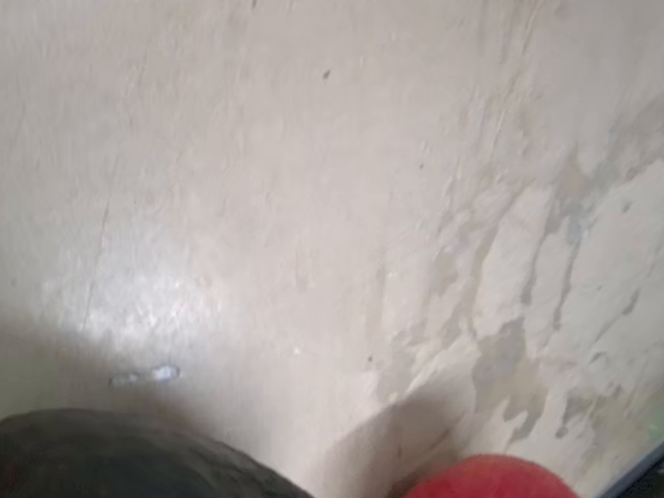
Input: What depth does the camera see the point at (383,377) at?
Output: 6.8 inches
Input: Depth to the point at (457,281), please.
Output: 7.3 inches
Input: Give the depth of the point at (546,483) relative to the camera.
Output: 6.6 inches
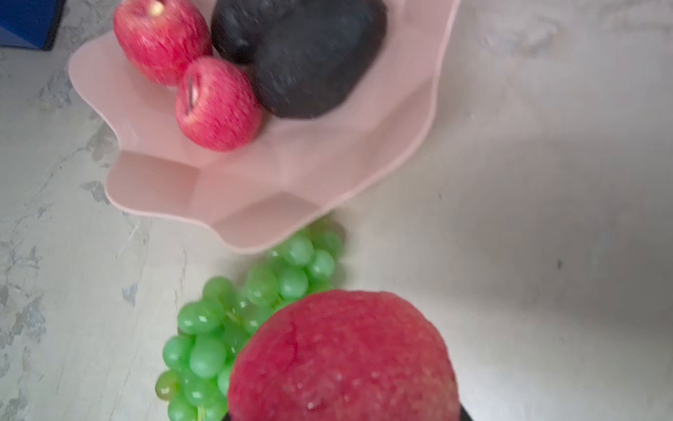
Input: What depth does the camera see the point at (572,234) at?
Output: 7.4 inches
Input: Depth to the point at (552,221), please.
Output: 7.6 inches
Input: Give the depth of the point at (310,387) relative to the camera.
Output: 2.6 inches
